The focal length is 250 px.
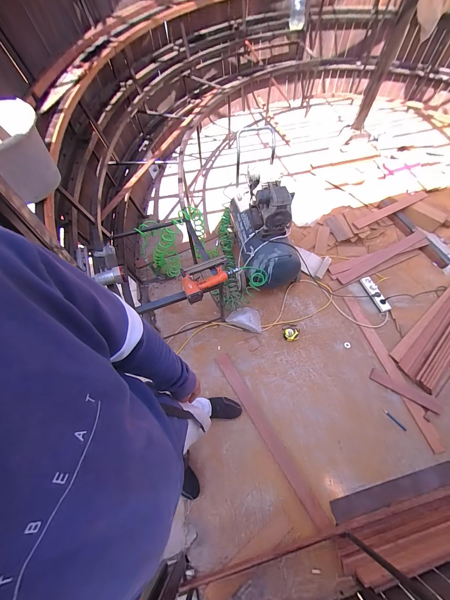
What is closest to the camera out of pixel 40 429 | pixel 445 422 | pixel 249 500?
pixel 40 429

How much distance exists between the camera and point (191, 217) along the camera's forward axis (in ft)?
4.404

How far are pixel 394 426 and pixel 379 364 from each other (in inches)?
11.78

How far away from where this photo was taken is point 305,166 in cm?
220.9

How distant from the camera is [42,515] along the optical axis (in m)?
0.182

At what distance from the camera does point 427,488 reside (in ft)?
3.514

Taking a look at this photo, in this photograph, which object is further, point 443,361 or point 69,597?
point 443,361

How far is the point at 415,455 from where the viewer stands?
114.3 centimetres

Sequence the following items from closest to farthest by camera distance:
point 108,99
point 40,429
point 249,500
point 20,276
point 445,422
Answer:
1. point 40,429
2. point 20,276
3. point 249,500
4. point 445,422
5. point 108,99

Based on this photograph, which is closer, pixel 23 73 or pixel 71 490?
pixel 71 490

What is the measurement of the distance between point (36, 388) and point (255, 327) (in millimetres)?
1248

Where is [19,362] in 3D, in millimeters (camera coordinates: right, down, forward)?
(-153, 47, 188)

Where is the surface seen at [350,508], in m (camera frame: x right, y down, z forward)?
(0.516, 0.859, 1.042)

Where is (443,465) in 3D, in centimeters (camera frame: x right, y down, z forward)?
(97.2, 73.5, 112.3)

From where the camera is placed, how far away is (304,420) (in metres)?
1.210

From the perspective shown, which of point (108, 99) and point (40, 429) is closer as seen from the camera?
point (40, 429)

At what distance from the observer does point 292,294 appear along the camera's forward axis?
1538 millimetres

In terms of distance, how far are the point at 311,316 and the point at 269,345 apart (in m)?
0.315

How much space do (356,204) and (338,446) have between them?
176.1 centimetres

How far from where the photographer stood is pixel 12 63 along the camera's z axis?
3.673ft

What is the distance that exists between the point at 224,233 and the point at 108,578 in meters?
1.632

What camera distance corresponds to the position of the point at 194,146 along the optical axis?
2294 millimetres

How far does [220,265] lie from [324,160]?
1845 millimetres
